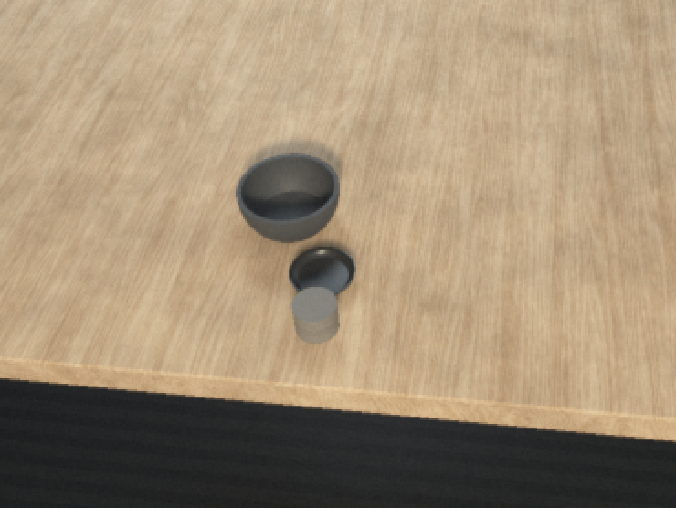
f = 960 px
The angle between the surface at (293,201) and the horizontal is 0°.
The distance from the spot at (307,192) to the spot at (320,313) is 7.1 in.
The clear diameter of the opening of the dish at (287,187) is 3.5 in.
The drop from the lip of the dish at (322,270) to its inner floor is 0.3 in.
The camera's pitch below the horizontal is 46°.
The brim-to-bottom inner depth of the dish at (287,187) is 1.4 in.
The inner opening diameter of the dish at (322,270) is 2.3 in.
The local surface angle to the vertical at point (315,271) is 89°.
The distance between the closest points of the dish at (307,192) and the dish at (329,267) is 0.6 in.
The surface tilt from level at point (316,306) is 0°.
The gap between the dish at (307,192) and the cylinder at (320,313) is 2.8 in.
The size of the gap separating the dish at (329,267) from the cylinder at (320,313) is 0.2 in.
